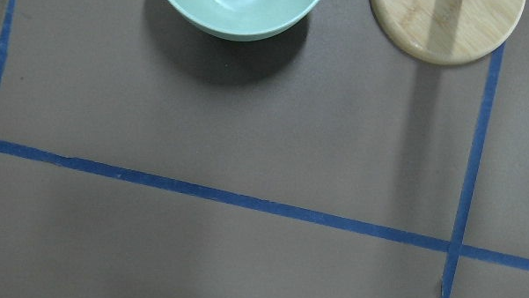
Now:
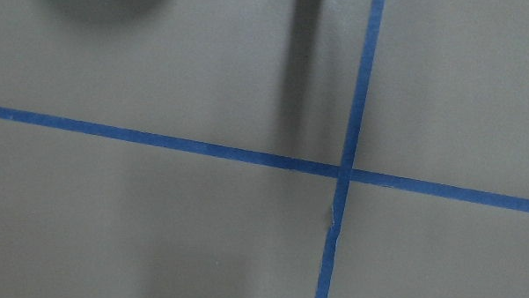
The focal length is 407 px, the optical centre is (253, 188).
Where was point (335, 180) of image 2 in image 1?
[446, 254]
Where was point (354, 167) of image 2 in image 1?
[463, 242]
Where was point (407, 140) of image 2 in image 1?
[511, 219]
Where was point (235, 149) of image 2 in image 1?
[353, 221]
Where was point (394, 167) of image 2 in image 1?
[499, 244]
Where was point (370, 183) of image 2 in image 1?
[477, 258]
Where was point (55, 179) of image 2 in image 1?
[166, 244]
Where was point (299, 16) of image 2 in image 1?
[419, 96]
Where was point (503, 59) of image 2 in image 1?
out of view
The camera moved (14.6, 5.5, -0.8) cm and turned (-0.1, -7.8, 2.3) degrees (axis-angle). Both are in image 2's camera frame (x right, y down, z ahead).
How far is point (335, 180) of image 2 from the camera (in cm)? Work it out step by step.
In image 1: (446, 254)
Lens distortion: small
Corrected for the turn = (446, 254) rotated by (0.1, 7.8, -2.3) degrees = (522, 249)
Parallax in x = 522 - 335 = 187 px
Pixels from centre = 522 - 253 = 269 px
Depth = (focal length * move right - pixels from centre * move ahead) / parallax = (407 * 14.6 - 269 * (-0.8)) / 187 = (5942.2 - (-215.2)) / 187 = 6157.4 / 187 = 32.9 cm
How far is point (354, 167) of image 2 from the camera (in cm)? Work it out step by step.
In image 1: (463, 242)
Lens distortion: small
Corrected for the turn = (463, 242) rotated by (0.1, 7.8, -2.3) degrees = (541, 236)
Parallax in x = 541 - 354 = 187 px
Pixels from centre = 541 - 253 = 288 px
Depth = (focal length * move right - pixels from centre * move ahead) / parallax = (407 * 14.6 - 288 * (-0.8)) / 187 = (5942.2 - (-230.4)) / 187 = 6172.6 / 187 = 33.0 cm
